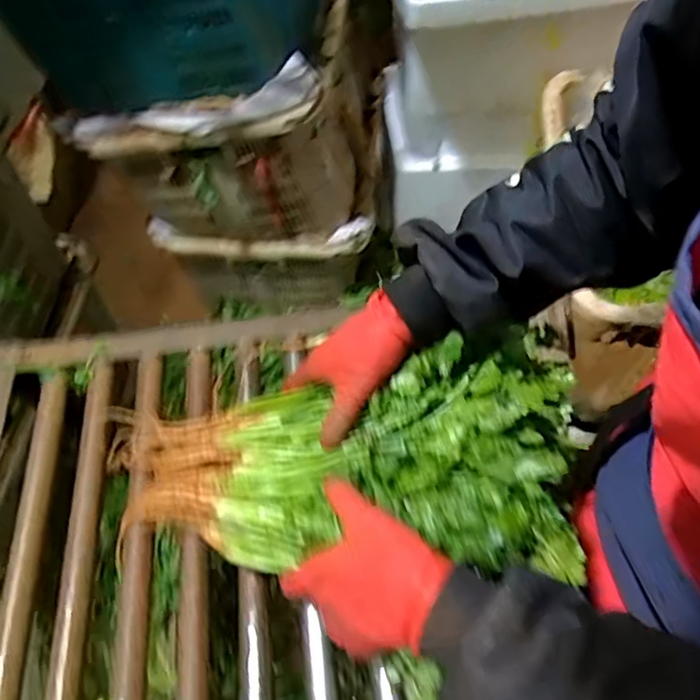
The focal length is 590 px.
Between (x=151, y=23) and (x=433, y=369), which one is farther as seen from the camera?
(x=151, y=23)

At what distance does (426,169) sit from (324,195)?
0.283 meters

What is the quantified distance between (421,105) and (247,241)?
0.428 meters

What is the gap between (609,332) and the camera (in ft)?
2.359

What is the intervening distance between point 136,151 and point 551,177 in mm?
861

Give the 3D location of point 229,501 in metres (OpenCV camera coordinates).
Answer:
(-0.087, 0.109, 0.424)

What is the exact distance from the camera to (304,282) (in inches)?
53.61

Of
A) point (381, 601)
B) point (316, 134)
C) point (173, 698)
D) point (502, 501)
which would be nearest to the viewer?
point (381, 601)

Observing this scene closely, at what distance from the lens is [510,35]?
103.3 cm

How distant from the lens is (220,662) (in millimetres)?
1013

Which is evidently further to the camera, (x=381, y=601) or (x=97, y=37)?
(x=97, y=37)

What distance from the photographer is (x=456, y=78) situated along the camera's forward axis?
3.445 feet

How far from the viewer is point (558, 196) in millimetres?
382

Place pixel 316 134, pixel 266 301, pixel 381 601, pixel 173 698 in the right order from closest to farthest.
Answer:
pixel 381 601, pixel 173 698, pixel 316 134, pixel 266 301

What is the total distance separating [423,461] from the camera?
1.344ft

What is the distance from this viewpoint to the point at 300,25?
3.259ft

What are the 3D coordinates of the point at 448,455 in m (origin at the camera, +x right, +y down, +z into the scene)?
(0.068, 0.072, 0.402)

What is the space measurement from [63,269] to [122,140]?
0.457 m

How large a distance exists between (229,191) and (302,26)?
307mm

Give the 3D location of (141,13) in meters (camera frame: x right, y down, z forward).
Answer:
(-0.293, -0.471, 0.823)

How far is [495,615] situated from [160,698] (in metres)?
0.723

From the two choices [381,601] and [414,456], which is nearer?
[381,601]

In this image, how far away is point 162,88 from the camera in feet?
3.191
